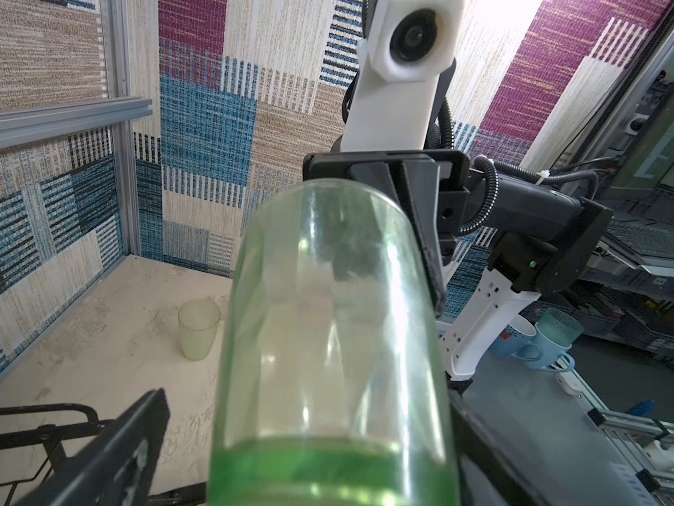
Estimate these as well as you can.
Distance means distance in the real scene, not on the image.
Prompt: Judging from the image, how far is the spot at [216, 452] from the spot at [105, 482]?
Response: That's roughly 2.8 cm.

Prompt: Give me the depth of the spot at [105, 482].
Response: Approximately 6.2 cm.

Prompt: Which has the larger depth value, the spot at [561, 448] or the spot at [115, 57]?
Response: The more distant is the spot at [561, 448].

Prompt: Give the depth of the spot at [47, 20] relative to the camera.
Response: Depth: 36.7 cm.

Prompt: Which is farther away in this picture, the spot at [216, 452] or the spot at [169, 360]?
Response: The spot at [169, 360] sits farther back.

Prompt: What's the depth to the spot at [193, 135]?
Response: Somewhere near 61.1 cm.

